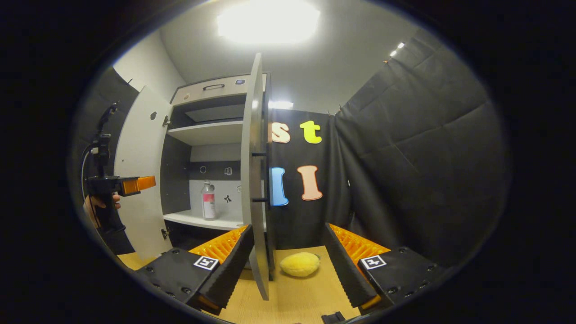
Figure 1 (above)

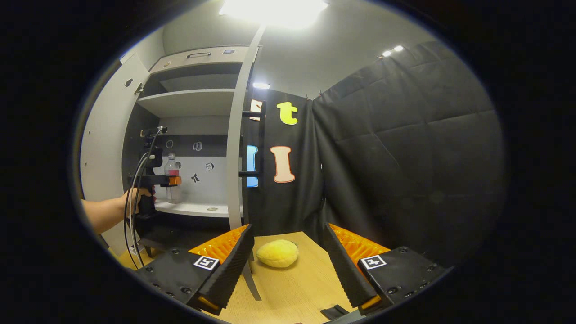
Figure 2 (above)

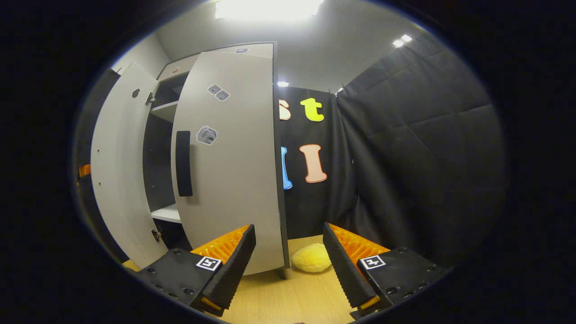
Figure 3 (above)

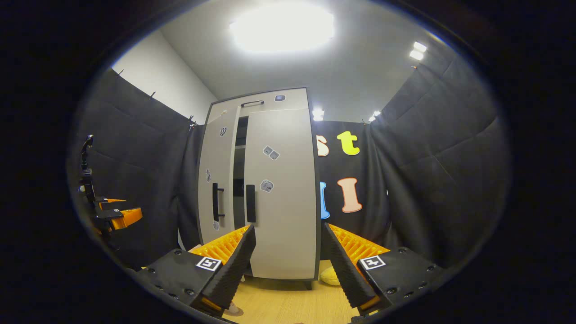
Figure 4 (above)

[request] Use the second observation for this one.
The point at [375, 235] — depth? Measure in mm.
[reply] 669 mm
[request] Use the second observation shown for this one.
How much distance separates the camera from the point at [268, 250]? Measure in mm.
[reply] 499 mm
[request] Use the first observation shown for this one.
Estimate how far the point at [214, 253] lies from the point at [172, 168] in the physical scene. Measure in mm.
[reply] 768 mm
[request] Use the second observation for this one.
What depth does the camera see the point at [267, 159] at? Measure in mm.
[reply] 1008 mm
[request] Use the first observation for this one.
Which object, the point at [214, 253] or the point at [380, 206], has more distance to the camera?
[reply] The point at [380, 206]
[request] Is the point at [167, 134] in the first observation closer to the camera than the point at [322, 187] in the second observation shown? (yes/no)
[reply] Yes
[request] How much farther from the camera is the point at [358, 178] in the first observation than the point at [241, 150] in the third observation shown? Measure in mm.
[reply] 675 mm
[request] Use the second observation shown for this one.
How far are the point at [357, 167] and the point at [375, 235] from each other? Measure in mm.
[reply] 511 mm
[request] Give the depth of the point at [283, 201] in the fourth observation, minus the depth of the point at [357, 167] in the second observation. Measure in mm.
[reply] -389 mm
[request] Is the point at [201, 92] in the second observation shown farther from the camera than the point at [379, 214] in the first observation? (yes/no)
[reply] No
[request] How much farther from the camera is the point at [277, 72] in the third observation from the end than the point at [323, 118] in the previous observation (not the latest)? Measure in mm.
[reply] 766 mm
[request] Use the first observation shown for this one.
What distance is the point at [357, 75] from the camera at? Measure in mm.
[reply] 1677 mm
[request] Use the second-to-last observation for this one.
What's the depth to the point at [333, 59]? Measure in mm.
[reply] 1474 mm
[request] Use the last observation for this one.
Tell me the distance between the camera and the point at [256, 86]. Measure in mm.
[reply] 2129 mm
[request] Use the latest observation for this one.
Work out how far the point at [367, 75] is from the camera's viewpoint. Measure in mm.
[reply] 1488 mm
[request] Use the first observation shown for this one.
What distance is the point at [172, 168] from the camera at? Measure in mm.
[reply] 595 mm
